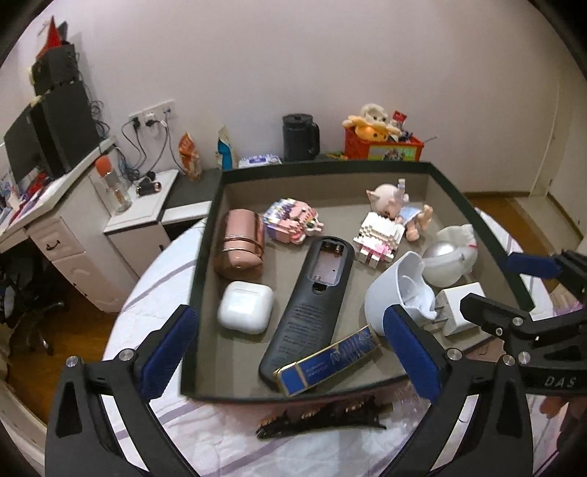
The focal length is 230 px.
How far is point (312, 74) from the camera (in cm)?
78.0
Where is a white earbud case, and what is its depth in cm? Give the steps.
Location: (245, 306)
Opposite edges: (220, 300), (271, 313)
Span in pixels = sqrt((271 - 220)**2 + (313 - 300)**2) = 53 px
True span ~ 4.2 cm
Distance = focal length * true span / span in pixels = 230 * 4.2 / 53 = 18.2 cm
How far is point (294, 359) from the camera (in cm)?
14.7
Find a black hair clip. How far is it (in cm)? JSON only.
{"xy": [323, 418], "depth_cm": 11.9}
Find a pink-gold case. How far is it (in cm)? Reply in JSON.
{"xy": [240, 248], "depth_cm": 18.2}
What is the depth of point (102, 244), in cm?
71.2
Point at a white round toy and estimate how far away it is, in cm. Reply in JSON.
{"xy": [451, 257], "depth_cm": 15.7}
